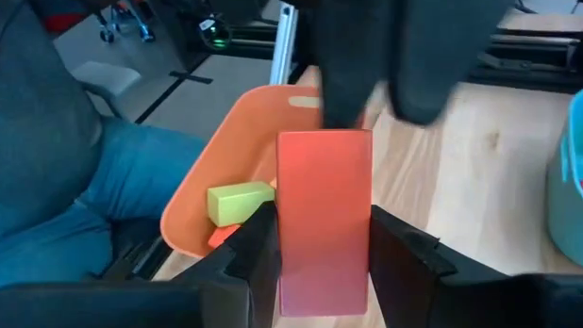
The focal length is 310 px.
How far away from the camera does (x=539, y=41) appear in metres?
0.387

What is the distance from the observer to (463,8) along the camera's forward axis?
6.9cm

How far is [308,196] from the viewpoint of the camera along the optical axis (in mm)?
93

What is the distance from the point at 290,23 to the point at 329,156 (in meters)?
0.388

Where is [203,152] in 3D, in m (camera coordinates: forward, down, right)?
(0.294, -0.011, -0.085)

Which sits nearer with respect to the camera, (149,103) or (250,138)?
(250,138)

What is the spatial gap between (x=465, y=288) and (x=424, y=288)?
1.3 centimetres

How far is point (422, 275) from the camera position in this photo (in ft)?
0.206

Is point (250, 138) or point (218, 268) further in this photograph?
point (250, 138)

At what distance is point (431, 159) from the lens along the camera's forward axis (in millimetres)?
333

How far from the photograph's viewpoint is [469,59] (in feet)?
0.235

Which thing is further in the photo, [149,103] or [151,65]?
[151,65]

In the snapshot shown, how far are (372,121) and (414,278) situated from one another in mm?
341

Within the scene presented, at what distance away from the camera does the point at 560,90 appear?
1.152ft

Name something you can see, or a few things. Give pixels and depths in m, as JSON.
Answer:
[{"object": "red block", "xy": [324, 220], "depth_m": 0.094}]

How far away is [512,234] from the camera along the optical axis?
264 mm

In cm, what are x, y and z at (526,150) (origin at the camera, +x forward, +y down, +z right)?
(31.4, -1.4, 24.7)

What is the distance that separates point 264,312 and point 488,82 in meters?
0.427
